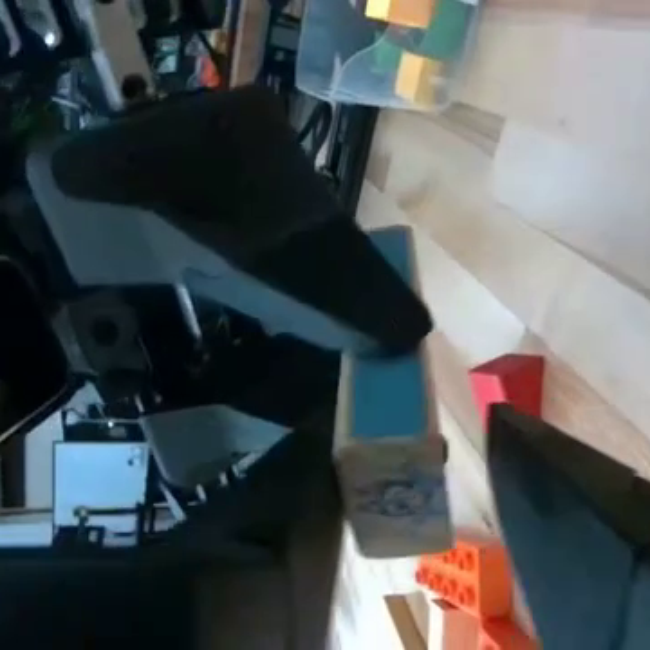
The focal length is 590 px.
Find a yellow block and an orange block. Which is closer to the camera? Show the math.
Yellow block: pixel (417, 73), depth ≈ 37.4 cm
Orange block: pixel (466, 571), depth ≈ 28.5 cm
Depths: 28.5 < 37.4
Answer: orange block
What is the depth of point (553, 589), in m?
0.078
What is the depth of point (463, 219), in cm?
35.7
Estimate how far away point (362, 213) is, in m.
0.536
